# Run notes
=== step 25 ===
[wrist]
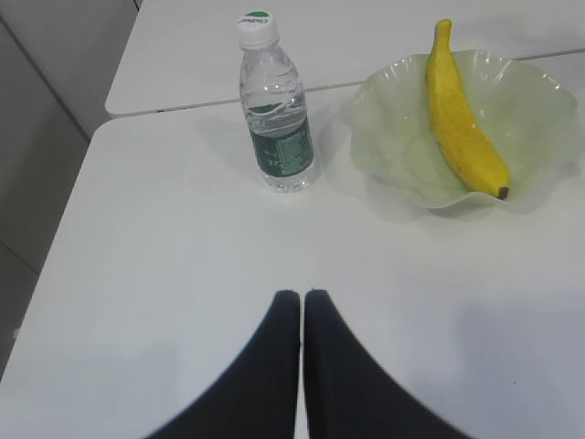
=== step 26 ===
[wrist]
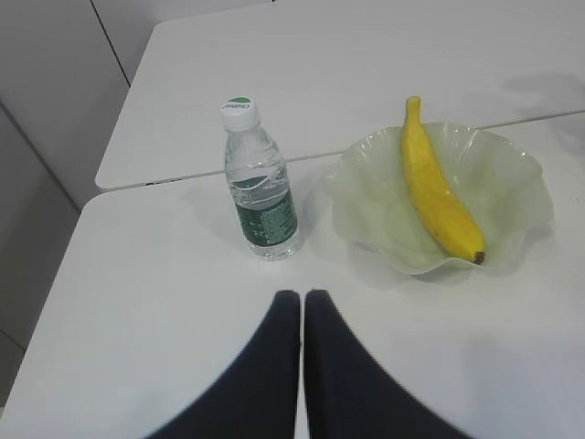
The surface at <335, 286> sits 442mm from the camera.
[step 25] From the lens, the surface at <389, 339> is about 353mm away.
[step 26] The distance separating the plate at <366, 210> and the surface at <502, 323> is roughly 174mm.
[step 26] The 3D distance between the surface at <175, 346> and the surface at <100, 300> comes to 113mm.
